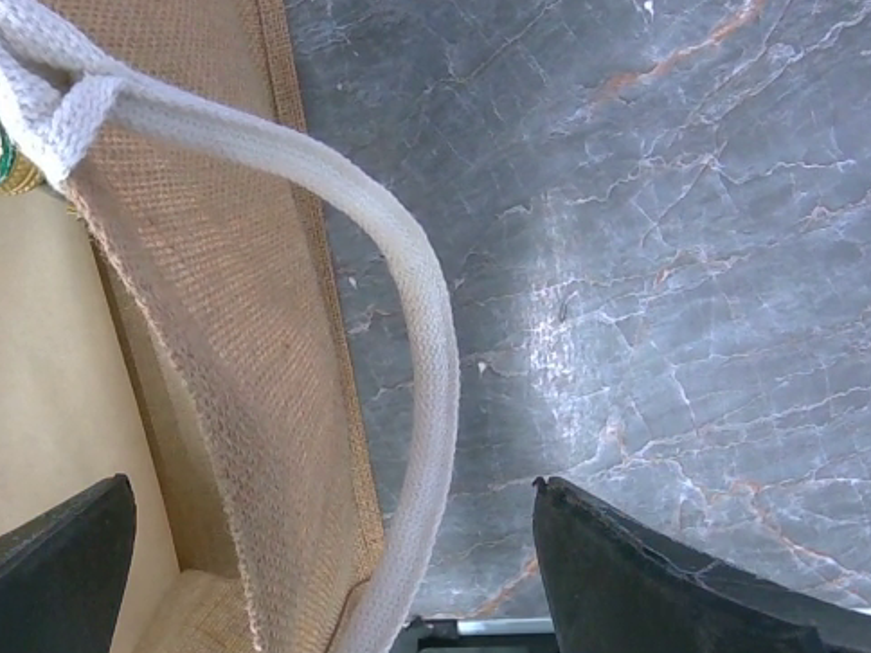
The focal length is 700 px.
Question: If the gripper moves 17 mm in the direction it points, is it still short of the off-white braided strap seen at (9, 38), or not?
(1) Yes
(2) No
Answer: 1

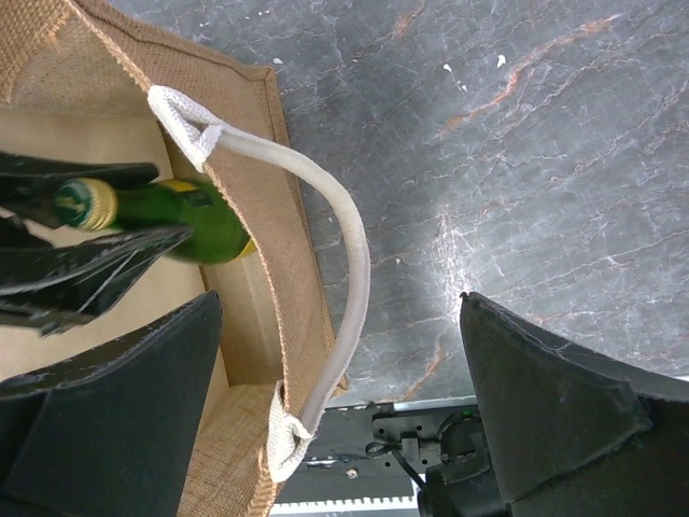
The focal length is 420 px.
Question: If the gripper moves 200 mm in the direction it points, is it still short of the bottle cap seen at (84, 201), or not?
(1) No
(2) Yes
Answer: 1

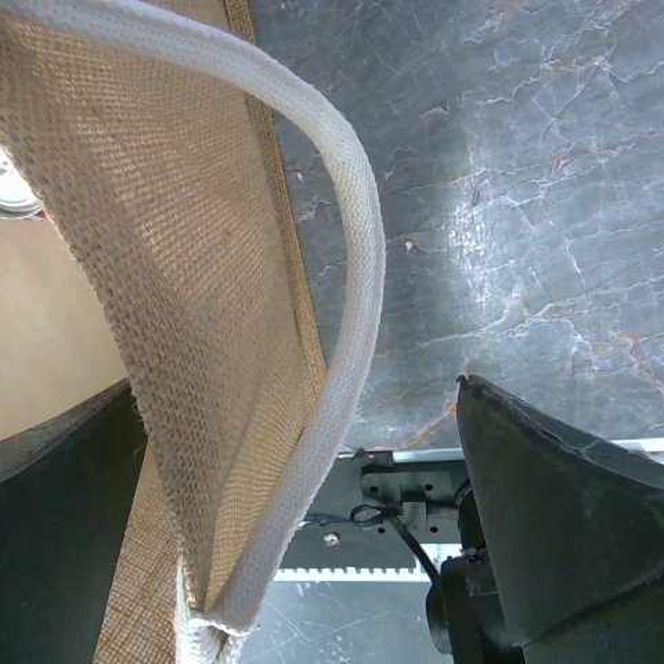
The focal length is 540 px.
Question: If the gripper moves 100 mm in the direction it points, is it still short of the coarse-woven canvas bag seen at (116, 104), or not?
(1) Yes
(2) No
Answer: 2

